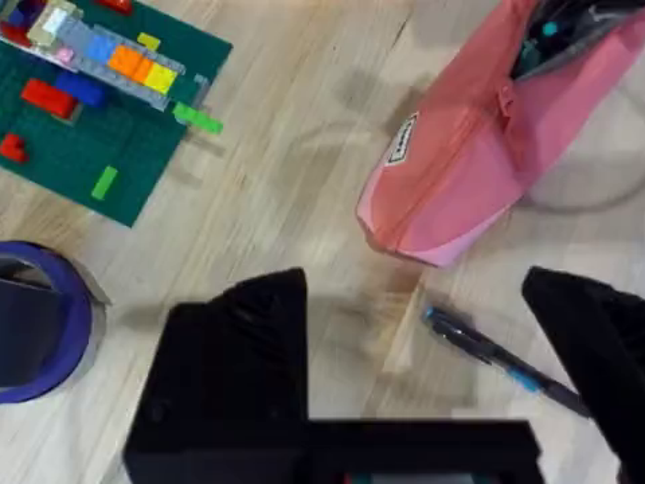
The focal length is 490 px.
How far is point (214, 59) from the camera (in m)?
0.375
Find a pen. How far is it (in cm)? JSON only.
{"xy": [465, 338], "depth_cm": 33.6}
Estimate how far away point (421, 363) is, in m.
0.341
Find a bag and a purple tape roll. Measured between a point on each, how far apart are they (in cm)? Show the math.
Bag: pixel (489, 132), depth: about 28.7 cm
Purple tape roll: pixel (69, 284), depth: about 29.0 cm
Offset in the image plane: about 26.3 cm
Depth offset = 29.0 - 28.7 = 0.3 cm
Straight-line distance = sqrt(offset in the image plane^2 + depth offset^2) = sqrt(26.3^2 + 0.3^2) = 26.3 cm
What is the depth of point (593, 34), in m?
0.298
